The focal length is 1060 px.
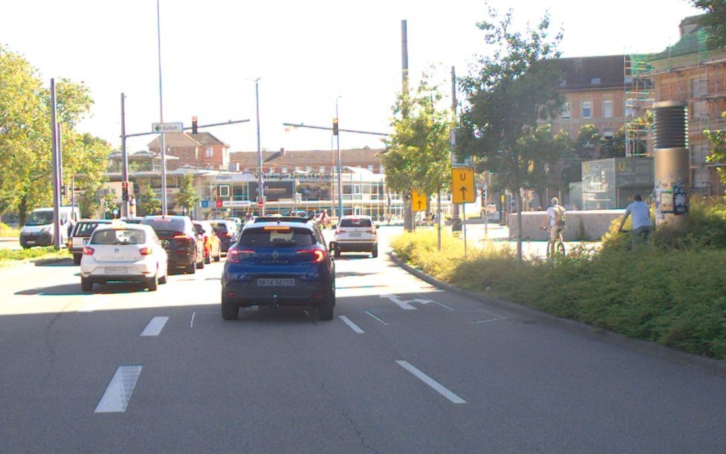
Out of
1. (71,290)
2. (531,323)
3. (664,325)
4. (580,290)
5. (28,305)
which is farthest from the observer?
(71,290)

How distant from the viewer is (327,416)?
8.48 m

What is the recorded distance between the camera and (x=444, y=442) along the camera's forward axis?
24.5 ft

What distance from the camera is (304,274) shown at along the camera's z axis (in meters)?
16.3

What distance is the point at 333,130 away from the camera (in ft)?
172

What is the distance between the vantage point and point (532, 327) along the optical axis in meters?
15.5

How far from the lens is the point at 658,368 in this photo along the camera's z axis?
11075 millimetres

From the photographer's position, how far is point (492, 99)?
65.4 ft

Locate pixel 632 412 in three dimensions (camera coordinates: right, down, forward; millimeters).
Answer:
(2181, 1435, 8545)

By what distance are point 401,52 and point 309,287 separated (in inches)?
1485

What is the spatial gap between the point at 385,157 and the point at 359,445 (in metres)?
36.1

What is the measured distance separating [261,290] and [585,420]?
8.59 metres

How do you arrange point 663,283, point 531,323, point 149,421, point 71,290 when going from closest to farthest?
point 149,421
point 663,283
point 531,323
point 71,290

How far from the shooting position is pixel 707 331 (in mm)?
11401

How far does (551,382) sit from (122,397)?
4034 mm

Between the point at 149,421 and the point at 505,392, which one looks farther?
the point at 505,392

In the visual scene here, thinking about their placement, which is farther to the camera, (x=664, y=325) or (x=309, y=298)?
(x=309, y=298)

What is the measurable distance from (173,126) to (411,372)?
42046 mm

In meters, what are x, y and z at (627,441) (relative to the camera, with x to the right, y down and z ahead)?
(1.88, 1.45, 7.50)

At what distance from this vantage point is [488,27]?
21397mm

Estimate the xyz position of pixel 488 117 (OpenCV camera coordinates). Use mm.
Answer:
(2391, -2006, 20200)

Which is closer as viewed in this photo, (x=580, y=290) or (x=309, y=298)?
(x=580, y=290)

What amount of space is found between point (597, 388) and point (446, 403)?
1.65m
